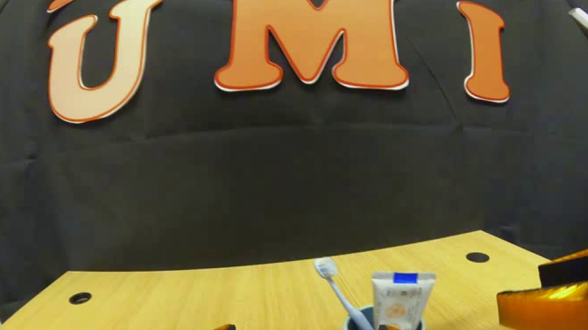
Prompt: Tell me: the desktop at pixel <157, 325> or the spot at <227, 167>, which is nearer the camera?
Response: the desktop at pixel <157, 325>

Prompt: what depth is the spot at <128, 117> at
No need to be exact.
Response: 49 cm

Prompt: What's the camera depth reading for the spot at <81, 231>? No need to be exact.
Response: 51 cm

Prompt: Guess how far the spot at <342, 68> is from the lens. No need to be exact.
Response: 53 cm

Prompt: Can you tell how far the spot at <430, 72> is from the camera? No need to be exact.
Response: 56 cm

